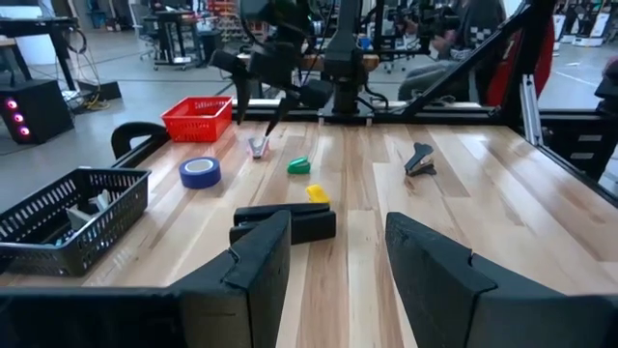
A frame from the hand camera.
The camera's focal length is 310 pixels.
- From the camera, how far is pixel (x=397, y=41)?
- 2.211 meters
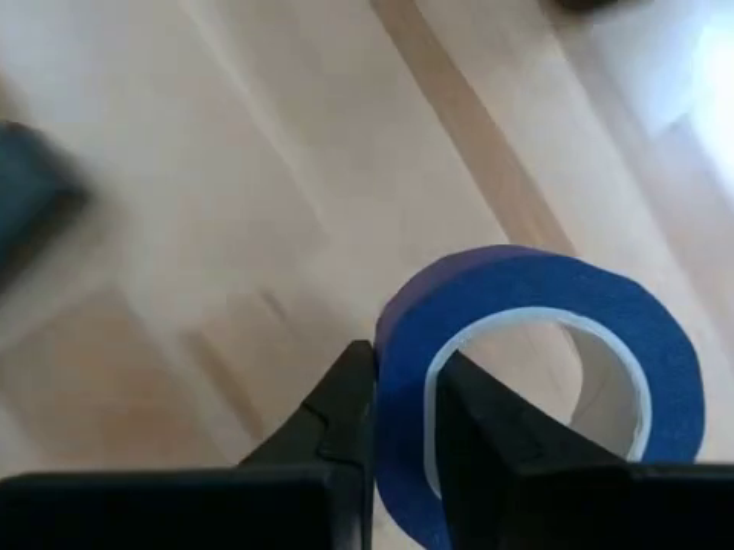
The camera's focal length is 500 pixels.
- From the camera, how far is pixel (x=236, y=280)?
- 0.127 meters
